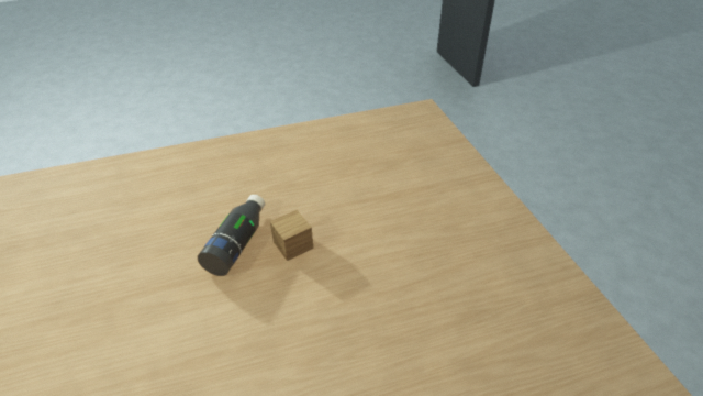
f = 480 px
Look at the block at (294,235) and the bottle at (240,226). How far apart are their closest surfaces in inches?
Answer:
1.1
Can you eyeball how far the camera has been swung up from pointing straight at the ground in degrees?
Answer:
48
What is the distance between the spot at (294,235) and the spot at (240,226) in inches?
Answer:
3.5
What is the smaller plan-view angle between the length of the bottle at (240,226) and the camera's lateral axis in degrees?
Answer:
72
